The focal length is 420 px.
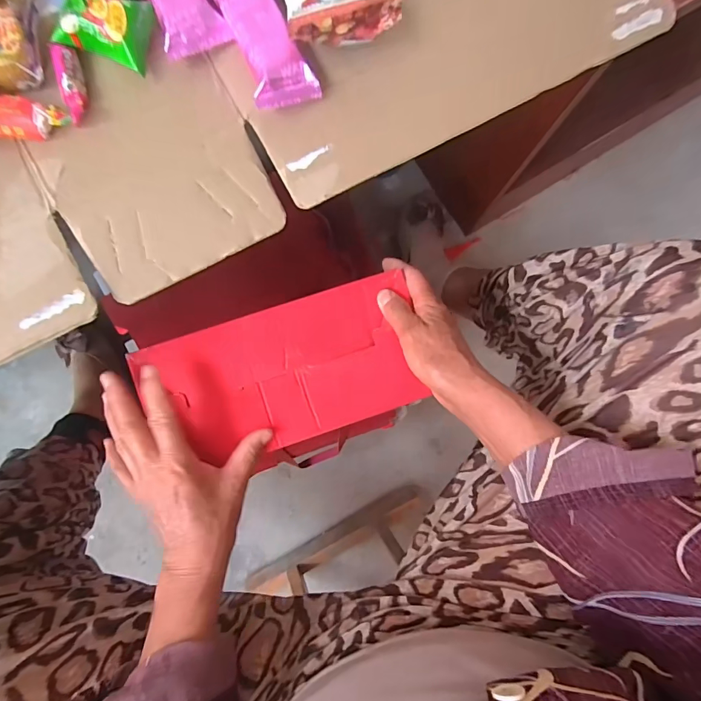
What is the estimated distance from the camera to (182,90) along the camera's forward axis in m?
0.305

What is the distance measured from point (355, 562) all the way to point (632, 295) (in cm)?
56.4

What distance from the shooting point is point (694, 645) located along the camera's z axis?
9.35 inches

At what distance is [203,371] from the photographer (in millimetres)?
371

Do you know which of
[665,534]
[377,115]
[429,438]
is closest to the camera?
[665,534]

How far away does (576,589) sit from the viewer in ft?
0.938

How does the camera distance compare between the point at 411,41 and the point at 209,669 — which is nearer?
the point at 209,669

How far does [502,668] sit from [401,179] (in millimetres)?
770

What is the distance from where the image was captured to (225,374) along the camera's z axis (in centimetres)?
37.4

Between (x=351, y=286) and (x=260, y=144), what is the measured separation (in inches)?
5.45

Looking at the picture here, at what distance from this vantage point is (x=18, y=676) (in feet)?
0.879

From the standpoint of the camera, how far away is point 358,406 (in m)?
0.386

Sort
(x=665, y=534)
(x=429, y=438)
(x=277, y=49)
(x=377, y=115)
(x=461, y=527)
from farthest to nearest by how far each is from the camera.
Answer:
(x=429, y=438) > (x=461, y=527) > (x=377, y=115) > (x=277, y=49) > (x=665, y=534)

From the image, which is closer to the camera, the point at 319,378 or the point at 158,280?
the point at 158,280

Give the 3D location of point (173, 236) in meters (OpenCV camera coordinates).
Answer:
(-0.126, -0.078, 0.301)

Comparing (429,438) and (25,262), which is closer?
(25,262)

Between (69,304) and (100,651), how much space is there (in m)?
0.276

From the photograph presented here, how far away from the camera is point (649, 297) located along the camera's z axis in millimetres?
345

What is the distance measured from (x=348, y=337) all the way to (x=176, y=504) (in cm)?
20.4

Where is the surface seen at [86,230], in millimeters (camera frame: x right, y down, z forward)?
(-180, -79, 285)

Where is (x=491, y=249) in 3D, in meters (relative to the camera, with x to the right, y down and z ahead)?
(0.293, -0.205, 0.932)

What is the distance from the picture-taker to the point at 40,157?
282mm

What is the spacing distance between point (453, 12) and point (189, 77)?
0.644 ft
